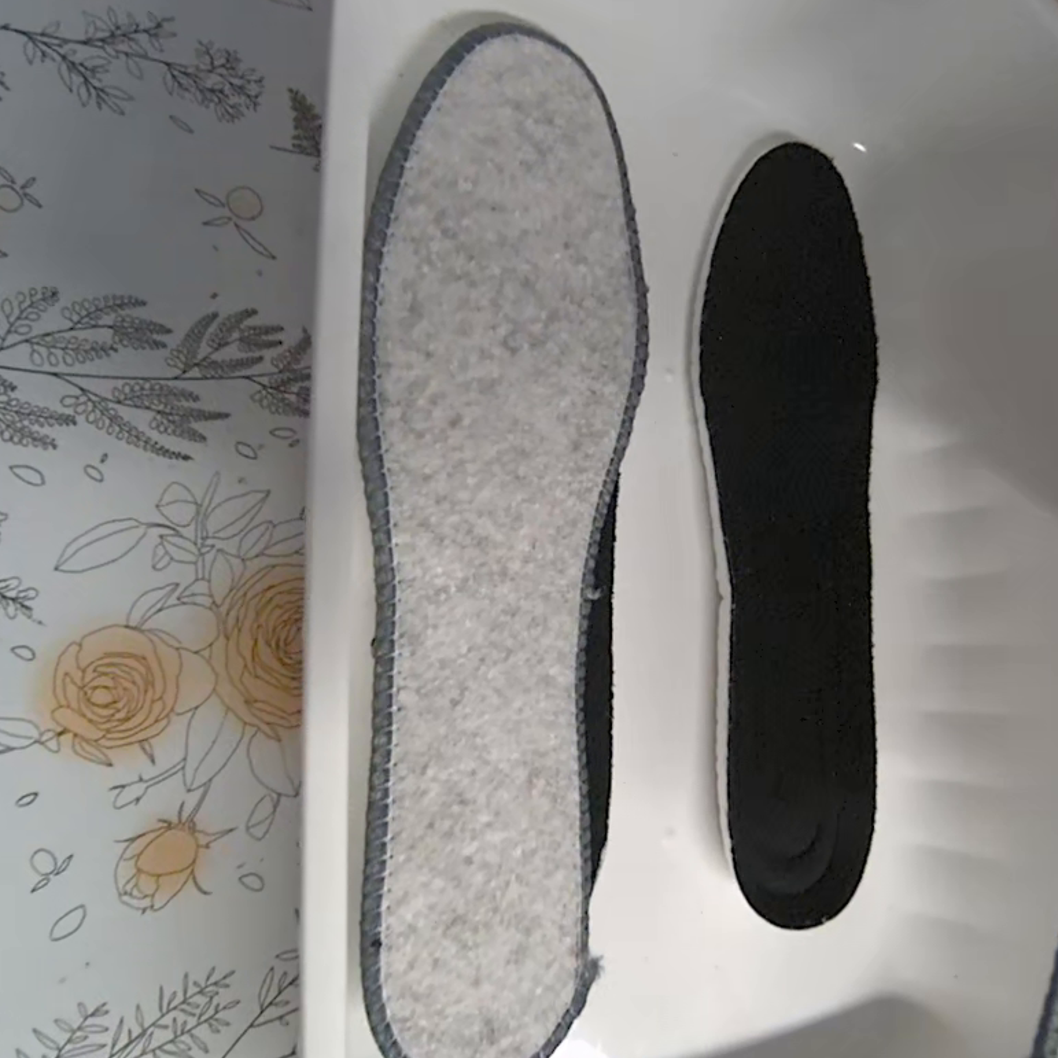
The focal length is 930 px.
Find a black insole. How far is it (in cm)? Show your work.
Pixel: (785, 323)
Endpoints: (788, 144), (788, 926)
Size in the image = 926 - 144 = 782 px
True size ~ 23.4 cm
Depth = focal length * true size / size in the image = 930 * 23.4 / 782 = 27.8 cm
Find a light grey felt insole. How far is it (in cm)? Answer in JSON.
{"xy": [501, 294], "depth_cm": 24.2}
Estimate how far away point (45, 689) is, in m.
0.20
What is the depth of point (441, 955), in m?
0.22
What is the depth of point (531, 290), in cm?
24.6
